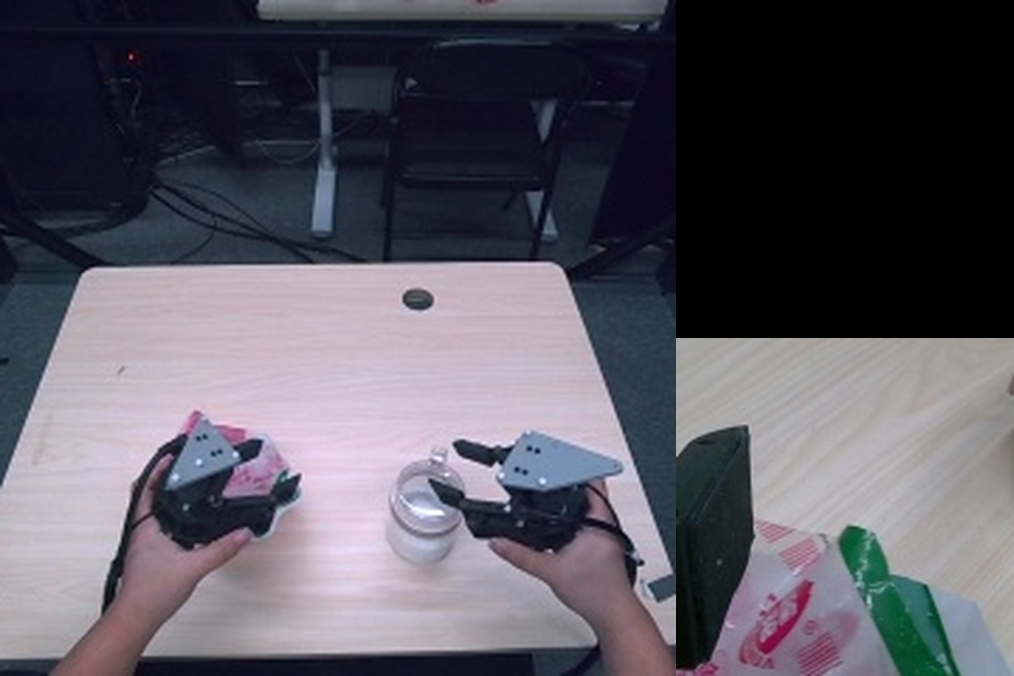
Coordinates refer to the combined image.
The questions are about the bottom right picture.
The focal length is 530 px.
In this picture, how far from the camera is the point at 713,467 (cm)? 8.8 centimeters
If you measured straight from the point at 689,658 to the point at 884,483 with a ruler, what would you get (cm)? 20.6 centimeters
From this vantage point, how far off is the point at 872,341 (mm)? 353 millimeters
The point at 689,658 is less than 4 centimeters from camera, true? no
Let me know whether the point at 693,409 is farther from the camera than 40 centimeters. no
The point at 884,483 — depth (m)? 0.279 meters
